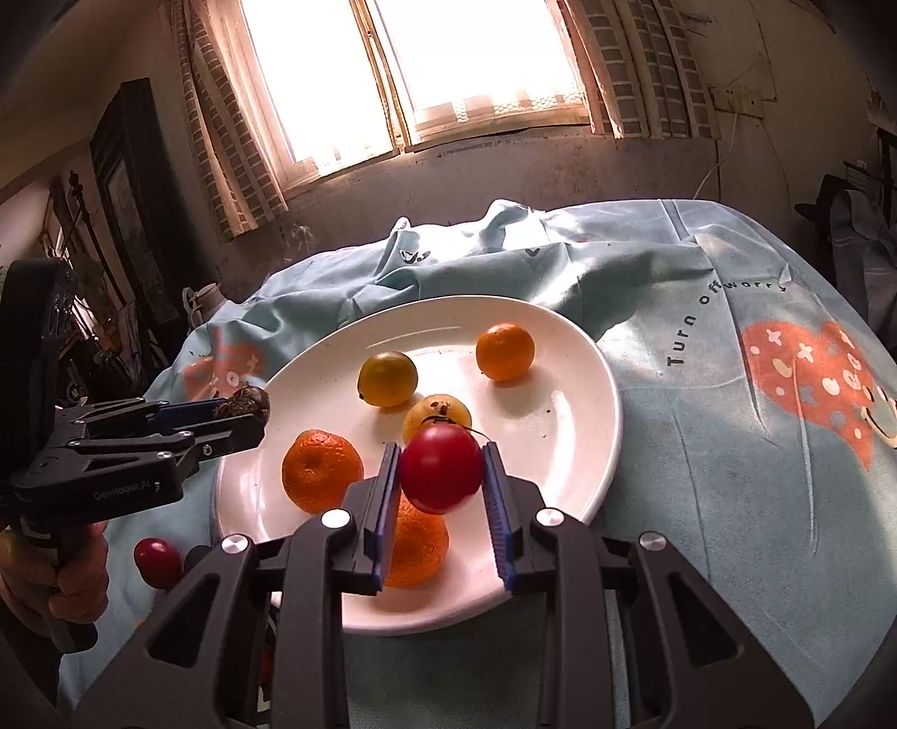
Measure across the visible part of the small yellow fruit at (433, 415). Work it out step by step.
Real size ≈ 3.5 cm
Endpoints: (403, 424), (466, 407)
Apparent size = √((466 − 403)² + (424 − 407)²) = 65 px
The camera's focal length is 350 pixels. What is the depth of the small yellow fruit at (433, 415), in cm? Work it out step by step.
Depth = focal length × real size / apparent size = 350 × 3.5 / 65 = 18.8 cm
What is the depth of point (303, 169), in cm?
99.5
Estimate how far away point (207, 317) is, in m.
0.864
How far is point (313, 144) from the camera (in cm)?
91.9
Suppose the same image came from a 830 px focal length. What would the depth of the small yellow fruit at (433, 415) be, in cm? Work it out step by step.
Depth = focal length × real size / apparent size = 830 × 3.5 / 65 = 44.7 cm
